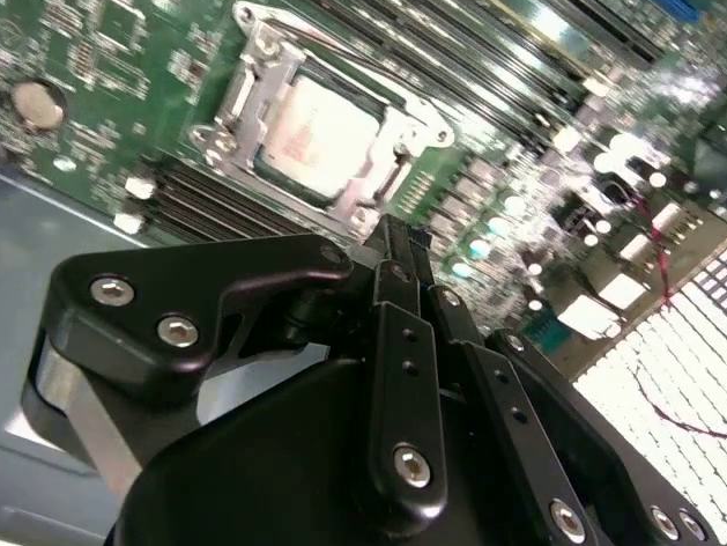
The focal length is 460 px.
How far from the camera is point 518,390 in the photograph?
0.301ft

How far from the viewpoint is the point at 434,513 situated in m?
0.060

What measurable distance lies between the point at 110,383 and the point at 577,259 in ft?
0.716

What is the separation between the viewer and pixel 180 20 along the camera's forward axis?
7.19 inches

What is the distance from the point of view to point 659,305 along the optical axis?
0.652 ft

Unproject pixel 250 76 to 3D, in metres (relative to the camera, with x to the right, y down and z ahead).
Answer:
(-0.047, -0.081, 0.187)

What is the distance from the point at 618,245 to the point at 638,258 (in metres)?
0.010

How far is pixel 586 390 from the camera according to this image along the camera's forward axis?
0.215 metres

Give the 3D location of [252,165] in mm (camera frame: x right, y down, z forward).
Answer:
(-50, -48, 206)

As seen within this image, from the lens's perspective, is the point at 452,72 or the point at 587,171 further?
the point at 587,171

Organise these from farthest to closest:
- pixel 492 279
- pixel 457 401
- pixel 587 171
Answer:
pixel 492 279 → pixel 587 171 → pixel 457 401

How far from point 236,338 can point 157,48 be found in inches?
6.11

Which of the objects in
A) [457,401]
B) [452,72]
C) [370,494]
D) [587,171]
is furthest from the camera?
[587,171]

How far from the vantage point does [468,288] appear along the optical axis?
9.54 inches

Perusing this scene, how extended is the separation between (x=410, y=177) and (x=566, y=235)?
0.083 metres

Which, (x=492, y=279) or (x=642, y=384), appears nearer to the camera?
(x=642, y=384)

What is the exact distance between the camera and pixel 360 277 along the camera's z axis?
0.118 metres

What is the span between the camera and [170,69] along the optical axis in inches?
7.59

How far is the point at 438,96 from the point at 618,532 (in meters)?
0.165

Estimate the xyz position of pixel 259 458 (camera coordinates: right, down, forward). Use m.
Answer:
(-0.014, 0.026, 0.063)

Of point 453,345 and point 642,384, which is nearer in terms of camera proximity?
point 453,345

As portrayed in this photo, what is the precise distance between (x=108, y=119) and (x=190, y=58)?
0.050 meters

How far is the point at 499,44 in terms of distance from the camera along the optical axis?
0.179 metres
